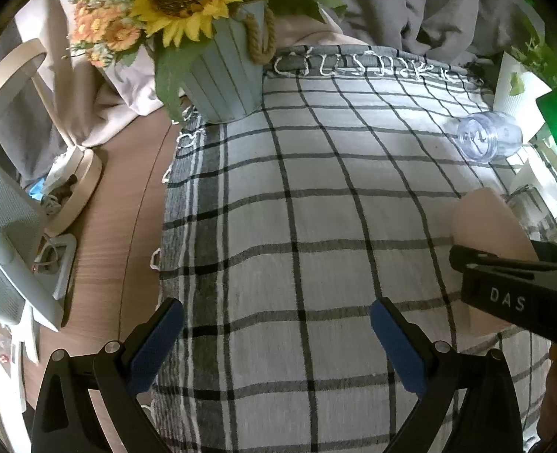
<question>In this picture, how far from the camera is the sunflower bucket at <223, 83>, in inches? Leave out the unit.</question>
<answer>8.9</answer>
<question>At what distance from the camera does the cloth at <317, 205> appear, in inches? Leave out the unit.</question>
<answer>7.8</answer>
<question>which is deeper the spot at <288, 73> or the spot at <258, 377></question>
<answer>spot at <288, 73></answer>
<question>Less than 5 inches from the camera: is that where the spot at <131, 236> is? Answer yes or no.</question>
<answer>no</answer>
<question>depth from camera for the spot at <332, 245>
(Unit: inches) Leave out the unit.</question>
<answer>7.0</answer>
<question>Say the depth of the spot at <312, 402>. (Unit: inches) Leave out the unit.</question>
<answer>4.8</answer>
<question>Give the depth of the spot at <238, 374> relative to the camera. (Unit: inches) Leave out the unit.</question>
<answer>5.5</answer>
